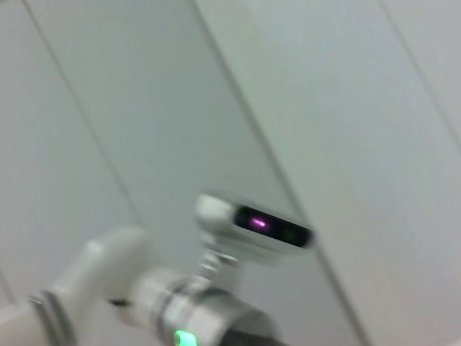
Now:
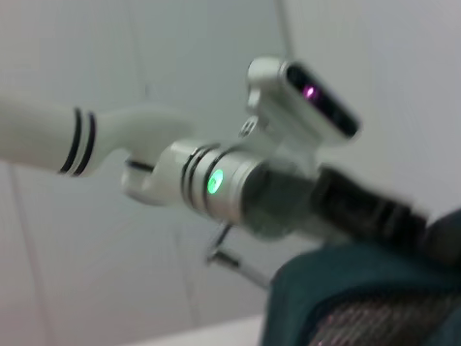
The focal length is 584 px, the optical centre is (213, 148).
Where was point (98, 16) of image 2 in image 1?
[74, 156]
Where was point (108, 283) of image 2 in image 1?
out of view
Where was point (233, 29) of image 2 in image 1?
[202, 128]
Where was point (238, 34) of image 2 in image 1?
[208, 131]
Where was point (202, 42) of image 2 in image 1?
[177, 148]
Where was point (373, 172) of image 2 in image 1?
[368, 243]
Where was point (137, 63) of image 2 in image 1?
[122, 187]
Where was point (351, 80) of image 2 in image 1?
[320, 163]
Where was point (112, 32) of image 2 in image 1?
[92, 165]
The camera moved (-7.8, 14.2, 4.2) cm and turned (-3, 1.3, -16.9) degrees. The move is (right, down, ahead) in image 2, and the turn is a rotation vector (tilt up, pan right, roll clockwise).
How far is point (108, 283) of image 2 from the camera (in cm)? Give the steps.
Match in image 1: out of view, so can't triangulate
Estimated depth ≈ 134.4 cm
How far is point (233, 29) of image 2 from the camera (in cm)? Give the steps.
Match in image 1: (202, 128)
Lens distortion: small
With the camera's turn undone = (202, 128) rotated by (3, -1.3, 16.9) degrees = (200, 93)
Shift in y = 93 − 29 = 64 px
Pixels from centre = 93 − 148 = -55 px
Depth = (focal length × move down − pixels from centre × move ahead) ÷ shift = (584 × 14.2 − (-55) × 4.2) ÷ 64 = (8292.8 − (-231)) ÷ 64 = 8523.8 ÷ 64 = 133.2 cm
